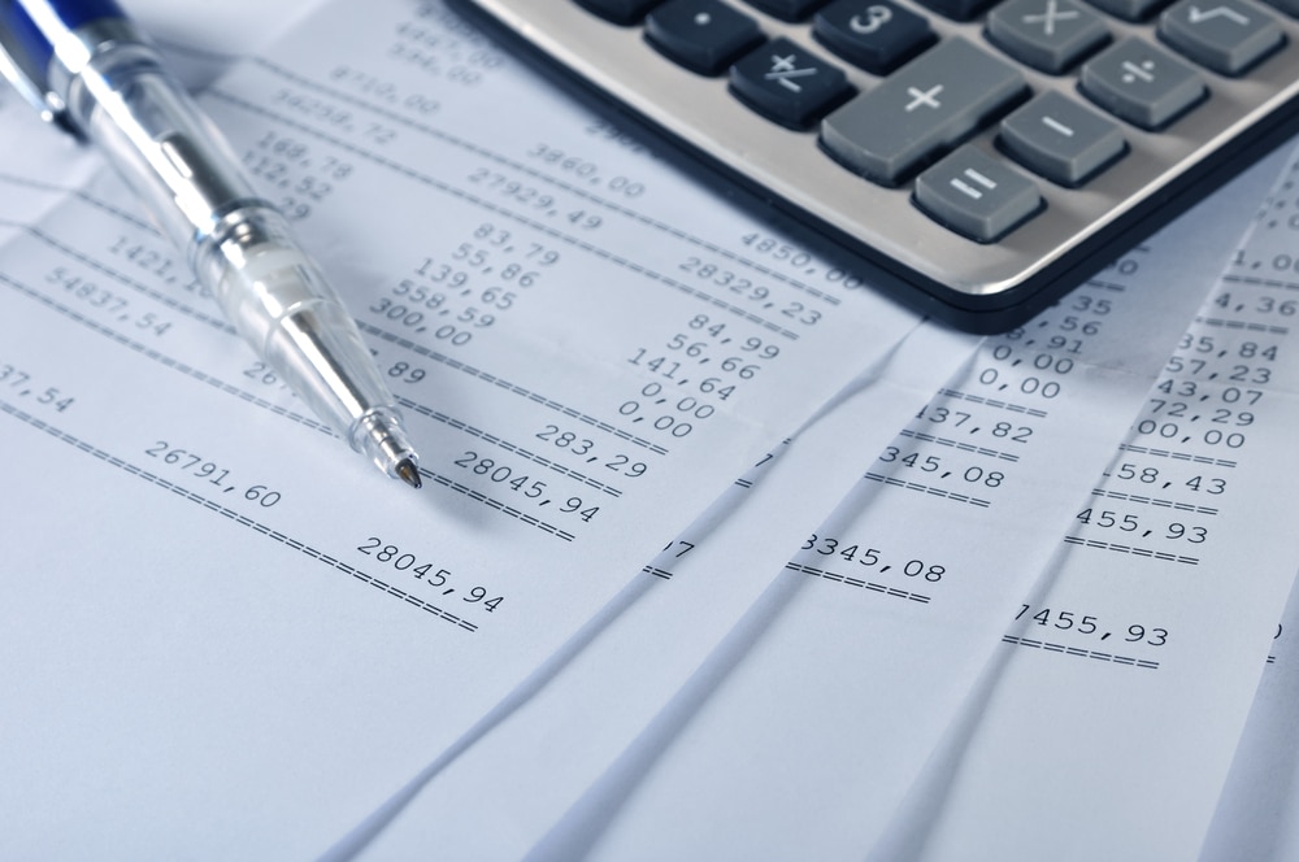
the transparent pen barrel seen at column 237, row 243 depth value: 0.22m
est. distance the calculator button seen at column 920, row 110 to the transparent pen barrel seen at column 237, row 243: 0.07m
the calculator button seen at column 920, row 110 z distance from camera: 0.22m
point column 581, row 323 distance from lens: 0.22m
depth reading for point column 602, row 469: 0.21m
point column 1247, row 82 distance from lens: 0.22m
